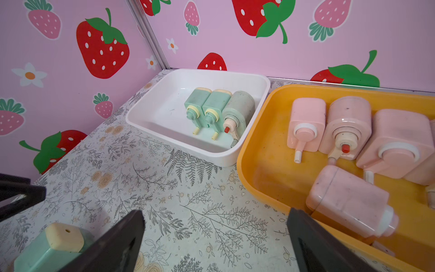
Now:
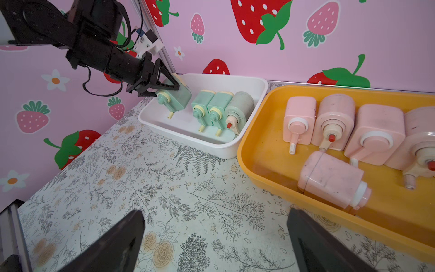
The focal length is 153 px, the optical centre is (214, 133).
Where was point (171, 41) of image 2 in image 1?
[162, 32]
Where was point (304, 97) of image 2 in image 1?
[312, 99]
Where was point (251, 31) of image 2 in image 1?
[251, 22]
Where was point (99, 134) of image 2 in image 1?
[85, 134]
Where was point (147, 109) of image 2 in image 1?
[136, 108]
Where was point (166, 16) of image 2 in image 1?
[157, 4]
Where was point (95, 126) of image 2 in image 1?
[80, 126]
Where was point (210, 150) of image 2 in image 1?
[206, 158]
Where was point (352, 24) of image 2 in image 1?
[365, 16]
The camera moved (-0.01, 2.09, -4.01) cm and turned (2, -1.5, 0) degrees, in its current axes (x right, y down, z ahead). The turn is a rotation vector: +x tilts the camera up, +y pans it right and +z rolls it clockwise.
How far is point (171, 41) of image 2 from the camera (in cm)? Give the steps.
In image 1: (162, 32)
Lens distortion: small, but non-square pixels can throw off triangulation
Depth ≈ 70.1 cm
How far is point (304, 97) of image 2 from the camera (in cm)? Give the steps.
In image 1: (312, 99)
Lens distortion: small
Without the rotation = (312, 99) rotated by (-2, 1.5, 0) degrees = (317, 104)
Shift in x = 317 - 304 = 13 px
Pixels from centre = 317 - 214 = 103 px
Depth = (focal length * move right - pixels from centre * move ahead) / shift = (153 * (-0.01) - 103 * (-4.01)) / 13 = (-1.53 - (-413.03)) / 13 = 411.5 / 13 = 31.7 cm
